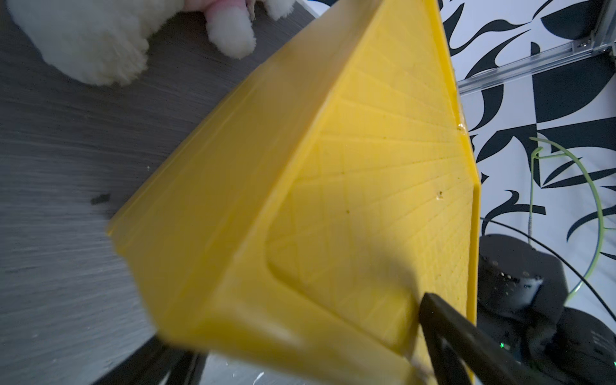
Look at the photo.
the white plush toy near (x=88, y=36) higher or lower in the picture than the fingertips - Higher.
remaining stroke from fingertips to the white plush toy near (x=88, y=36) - 3.9 inches.
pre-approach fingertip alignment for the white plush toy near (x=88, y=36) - 5.6 inches to the left, 4.1 inches up.
